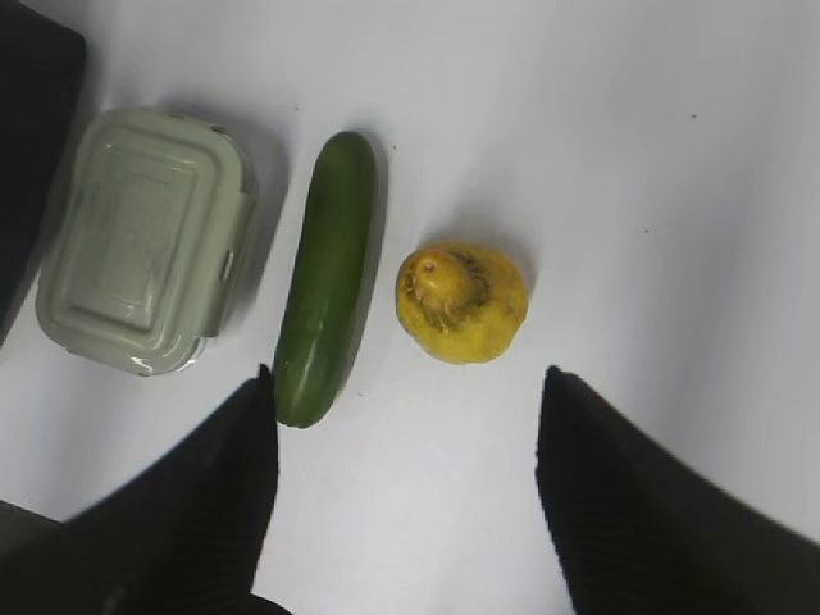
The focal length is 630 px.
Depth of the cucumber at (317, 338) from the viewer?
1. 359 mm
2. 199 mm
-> 1
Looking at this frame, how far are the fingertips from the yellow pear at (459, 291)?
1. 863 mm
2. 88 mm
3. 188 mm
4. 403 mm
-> 3
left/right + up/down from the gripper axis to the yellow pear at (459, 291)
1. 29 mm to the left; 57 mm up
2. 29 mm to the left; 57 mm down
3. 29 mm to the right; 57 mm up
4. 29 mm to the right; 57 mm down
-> 4
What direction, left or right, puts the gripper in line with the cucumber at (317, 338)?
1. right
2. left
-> 2
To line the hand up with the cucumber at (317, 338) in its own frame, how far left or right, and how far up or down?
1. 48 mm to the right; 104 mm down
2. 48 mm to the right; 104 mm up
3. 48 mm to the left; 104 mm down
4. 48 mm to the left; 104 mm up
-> 3
